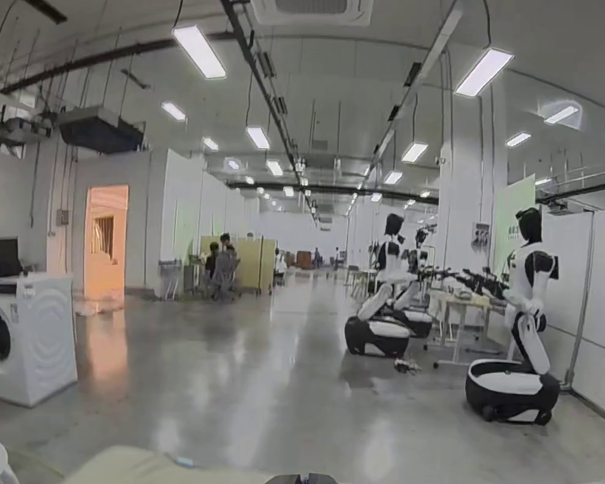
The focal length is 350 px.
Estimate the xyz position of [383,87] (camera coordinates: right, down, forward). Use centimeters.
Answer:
(180.4, -362.6, 755.0)

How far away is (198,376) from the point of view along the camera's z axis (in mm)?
2719

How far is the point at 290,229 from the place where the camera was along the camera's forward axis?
8.474m

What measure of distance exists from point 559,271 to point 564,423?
5.978 ft

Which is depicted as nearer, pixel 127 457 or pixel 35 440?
pixel 127 457

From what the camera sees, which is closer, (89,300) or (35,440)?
(35,440)

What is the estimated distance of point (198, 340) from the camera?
12.817 feet

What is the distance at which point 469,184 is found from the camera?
5812 mm

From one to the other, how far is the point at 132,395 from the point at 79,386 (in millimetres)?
493

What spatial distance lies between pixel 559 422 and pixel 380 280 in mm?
2312

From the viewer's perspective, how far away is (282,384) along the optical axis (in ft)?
8.833

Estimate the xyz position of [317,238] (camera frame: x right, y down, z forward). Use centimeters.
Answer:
(36.5, -9.6, 839.4)

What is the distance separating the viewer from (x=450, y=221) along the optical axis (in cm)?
585.5

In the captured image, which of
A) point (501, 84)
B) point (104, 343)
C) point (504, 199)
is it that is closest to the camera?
point (104, 343)

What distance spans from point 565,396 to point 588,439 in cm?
101.4

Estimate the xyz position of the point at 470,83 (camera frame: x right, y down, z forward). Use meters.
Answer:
(2.137, -2.197, 4.040)

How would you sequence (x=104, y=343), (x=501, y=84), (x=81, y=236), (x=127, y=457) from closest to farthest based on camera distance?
(x=127, y=457) → (x=104, y=343) → (x=501, y=84) → (x=81, y=236)

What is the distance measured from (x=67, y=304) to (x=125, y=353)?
1.185m

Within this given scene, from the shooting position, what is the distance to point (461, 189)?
19.191 ft

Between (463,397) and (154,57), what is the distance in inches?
324.90

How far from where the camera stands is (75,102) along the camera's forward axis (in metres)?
6.323

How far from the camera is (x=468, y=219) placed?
5.773 metres

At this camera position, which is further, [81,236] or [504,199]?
[81,236]
